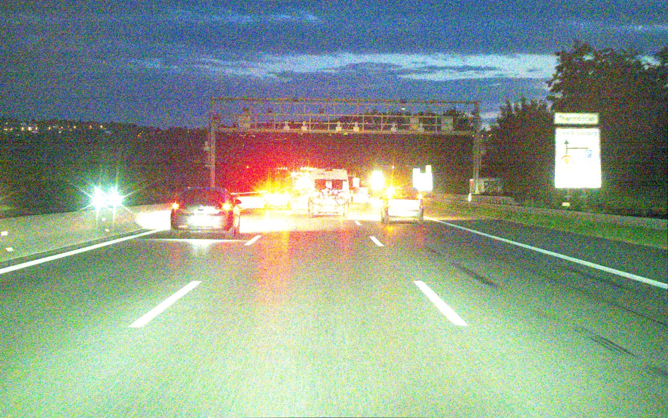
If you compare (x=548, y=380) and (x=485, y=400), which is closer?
(x=485, y=400)

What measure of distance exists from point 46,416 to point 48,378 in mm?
1454

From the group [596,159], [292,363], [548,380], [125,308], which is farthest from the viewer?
[596,159]

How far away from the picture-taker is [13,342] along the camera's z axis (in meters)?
11.4

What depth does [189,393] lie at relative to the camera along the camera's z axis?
872 cm

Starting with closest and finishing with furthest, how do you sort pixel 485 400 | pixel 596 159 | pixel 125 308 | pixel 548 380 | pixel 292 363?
pixel 485 400, pixel 548 380, pixel 292 363, pixel 125 308, pixel 596 159

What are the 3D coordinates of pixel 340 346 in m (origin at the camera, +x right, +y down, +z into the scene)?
(0.08, 1.31, 11.16)

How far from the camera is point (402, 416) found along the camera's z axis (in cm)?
785

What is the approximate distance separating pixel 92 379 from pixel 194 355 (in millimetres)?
1547

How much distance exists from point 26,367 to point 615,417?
15.9 feet

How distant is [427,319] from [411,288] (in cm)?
402

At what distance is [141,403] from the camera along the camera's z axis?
8355 millimetres

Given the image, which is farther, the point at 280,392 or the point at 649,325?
the point at 649,325

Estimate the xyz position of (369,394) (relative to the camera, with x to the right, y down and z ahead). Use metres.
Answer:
(0.28, 1.38, 8.72)

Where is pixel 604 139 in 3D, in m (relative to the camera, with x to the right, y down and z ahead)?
(12.23, -2.91, 53.44)

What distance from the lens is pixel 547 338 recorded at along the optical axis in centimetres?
1201

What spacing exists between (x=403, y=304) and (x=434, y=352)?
4.43 metres

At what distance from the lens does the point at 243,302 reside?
1532 cm

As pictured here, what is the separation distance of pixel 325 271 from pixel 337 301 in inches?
209

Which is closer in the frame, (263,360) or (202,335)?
(263,360)

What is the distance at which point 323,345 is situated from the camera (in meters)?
11.4

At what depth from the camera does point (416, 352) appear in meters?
10.9

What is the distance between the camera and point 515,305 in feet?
50.2
